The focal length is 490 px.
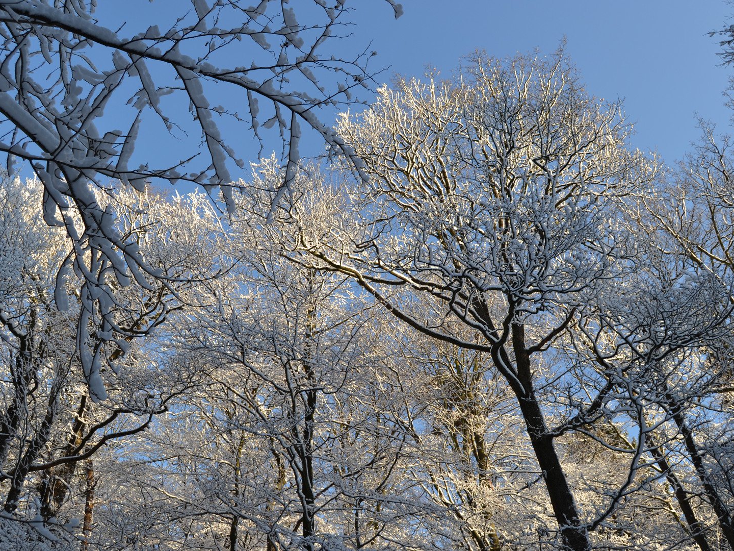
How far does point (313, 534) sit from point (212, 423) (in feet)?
13.6

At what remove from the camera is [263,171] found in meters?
8.99

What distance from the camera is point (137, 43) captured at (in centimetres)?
158

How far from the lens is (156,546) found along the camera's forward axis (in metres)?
7.31

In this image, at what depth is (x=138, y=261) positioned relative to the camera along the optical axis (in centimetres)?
198

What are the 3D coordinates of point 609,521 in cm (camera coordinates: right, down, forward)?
(288, 292, 571)

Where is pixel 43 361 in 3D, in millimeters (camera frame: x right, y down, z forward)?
(-4590, 1225, 7018)

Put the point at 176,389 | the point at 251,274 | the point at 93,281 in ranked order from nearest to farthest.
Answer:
1. the point at 93,281
2. the point at 176,389
3. the point at 251,274

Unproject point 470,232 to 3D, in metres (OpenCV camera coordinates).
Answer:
(1.32, -0.55, 6.16)

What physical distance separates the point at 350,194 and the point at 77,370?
5163mm

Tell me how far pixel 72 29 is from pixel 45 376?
8080mm

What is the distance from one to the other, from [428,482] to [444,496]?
1.55ft

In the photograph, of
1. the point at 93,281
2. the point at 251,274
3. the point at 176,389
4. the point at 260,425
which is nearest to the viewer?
the point at 93,281

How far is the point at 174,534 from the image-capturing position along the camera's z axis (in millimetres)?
8302

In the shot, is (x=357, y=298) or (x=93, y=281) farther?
(x=357, y=298)

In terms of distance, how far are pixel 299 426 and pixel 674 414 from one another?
417 centimetres

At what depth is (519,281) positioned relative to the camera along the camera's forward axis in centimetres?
546

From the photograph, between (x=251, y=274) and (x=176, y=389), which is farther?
(x=251, y=274)

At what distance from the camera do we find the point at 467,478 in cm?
834

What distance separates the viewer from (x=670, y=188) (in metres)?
9.93

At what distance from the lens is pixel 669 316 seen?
5179 millimetres

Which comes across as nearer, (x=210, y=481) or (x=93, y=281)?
(x=93, y=281)

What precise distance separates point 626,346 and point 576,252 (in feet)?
8.97
